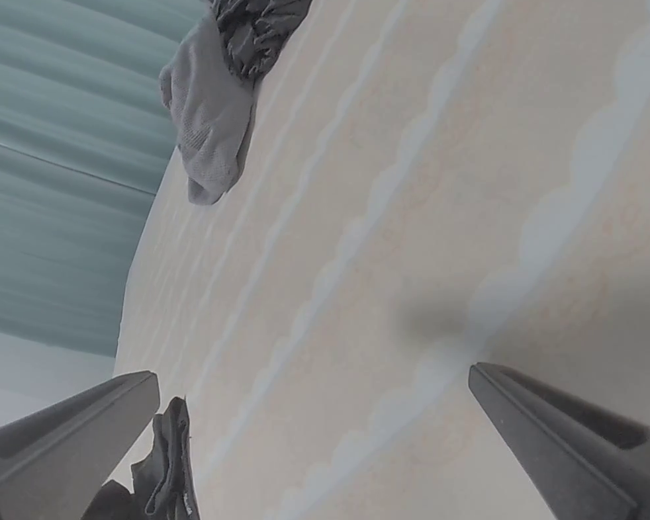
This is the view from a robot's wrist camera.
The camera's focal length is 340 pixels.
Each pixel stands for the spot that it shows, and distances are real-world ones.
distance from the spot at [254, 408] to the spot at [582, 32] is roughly 25.0 centimeters
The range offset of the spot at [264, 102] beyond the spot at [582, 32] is 26.1 centimeters.
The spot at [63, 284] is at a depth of 186.0 centimeters.
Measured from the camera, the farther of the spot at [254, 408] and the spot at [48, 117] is the spot at [48, 117].
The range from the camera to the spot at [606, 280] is 7.5 centimeters.
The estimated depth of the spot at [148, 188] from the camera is 164.8 centimeters.
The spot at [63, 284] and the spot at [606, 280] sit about 249.1 centimeters from each other.
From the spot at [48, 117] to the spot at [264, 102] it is 157.9 centimeters.
